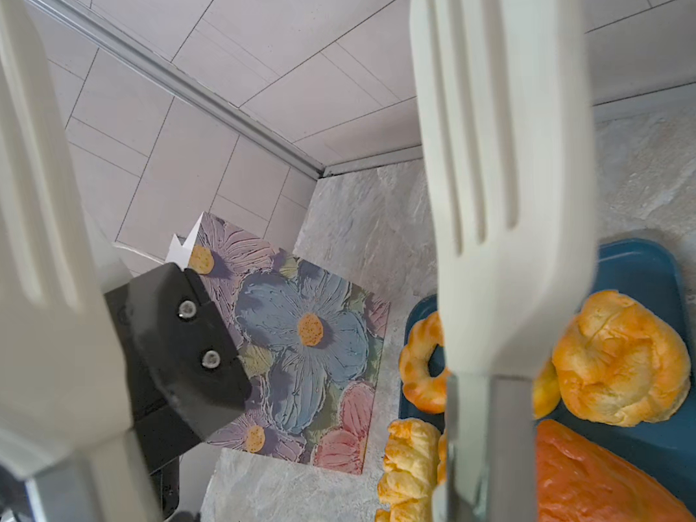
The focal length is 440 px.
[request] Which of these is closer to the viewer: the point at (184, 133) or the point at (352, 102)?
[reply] The point at (352, 102).
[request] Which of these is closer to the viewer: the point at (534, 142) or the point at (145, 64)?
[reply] The point at (534, 142).
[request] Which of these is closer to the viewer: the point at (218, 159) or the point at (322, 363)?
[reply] The point at (322, 363).
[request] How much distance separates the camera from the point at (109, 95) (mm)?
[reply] Around 731 mm.
